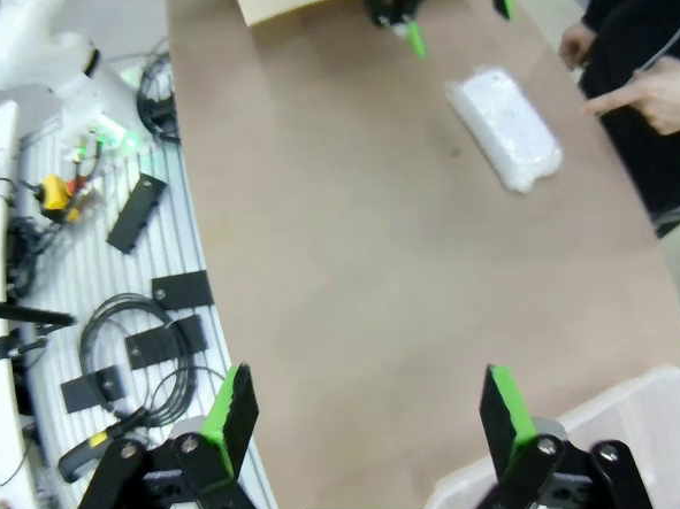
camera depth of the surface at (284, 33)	24 in
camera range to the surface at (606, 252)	18 in
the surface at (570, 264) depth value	19 in
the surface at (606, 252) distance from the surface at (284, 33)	23 in
